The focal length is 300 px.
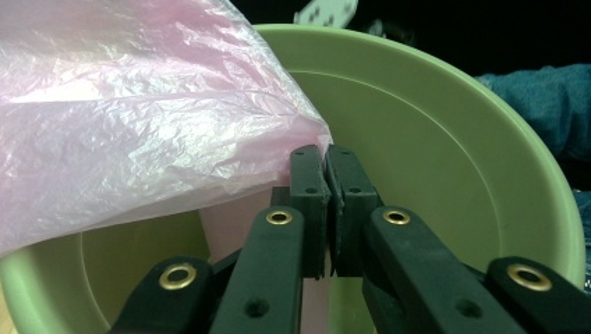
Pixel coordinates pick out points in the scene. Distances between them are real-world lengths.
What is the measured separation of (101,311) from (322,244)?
0.10 metres

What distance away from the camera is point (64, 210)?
9.2 centimetres

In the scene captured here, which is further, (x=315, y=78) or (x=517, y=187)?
(x=315, y=78)

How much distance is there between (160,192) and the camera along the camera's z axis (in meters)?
0.10

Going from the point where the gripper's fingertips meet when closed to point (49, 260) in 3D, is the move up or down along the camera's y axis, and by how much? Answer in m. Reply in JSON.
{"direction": "down", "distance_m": 0.020}

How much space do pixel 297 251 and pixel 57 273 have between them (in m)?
0.09

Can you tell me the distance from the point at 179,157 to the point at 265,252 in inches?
2.25

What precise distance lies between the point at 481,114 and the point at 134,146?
165 millimetres

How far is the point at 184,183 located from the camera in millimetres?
101

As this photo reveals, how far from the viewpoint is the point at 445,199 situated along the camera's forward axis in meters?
0.18

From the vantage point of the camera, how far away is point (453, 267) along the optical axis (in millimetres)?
58

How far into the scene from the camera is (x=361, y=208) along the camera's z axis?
0.08 meters

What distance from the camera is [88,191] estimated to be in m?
0.10

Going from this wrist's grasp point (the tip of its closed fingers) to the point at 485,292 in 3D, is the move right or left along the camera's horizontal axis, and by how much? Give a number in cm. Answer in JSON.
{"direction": "right", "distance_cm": 2.3}

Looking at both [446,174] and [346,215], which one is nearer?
[346,215]

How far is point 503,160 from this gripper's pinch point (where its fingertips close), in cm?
9.6

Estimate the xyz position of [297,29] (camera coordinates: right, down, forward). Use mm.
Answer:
(1, -92, 202)

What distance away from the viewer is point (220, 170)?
10.6 centimetres

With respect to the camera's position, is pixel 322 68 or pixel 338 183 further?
pixel 322 68

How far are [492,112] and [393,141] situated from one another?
69mm

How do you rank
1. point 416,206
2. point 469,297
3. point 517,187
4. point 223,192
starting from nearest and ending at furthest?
point 469,297 → point 223,192 → point 517,187 → point 416,206

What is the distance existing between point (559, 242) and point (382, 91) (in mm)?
133

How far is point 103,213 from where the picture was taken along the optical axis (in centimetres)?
9.4

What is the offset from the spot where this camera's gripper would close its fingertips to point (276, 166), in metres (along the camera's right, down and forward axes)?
(-0.017, -0.008, 0.005)

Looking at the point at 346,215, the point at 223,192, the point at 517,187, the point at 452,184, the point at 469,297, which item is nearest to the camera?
the point at 469,297

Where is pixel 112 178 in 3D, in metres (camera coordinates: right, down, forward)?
(-0.060, 0.004, 0.098)

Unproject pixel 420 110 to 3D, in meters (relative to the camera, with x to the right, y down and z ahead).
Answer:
(0.079, -0.036, 0.192)
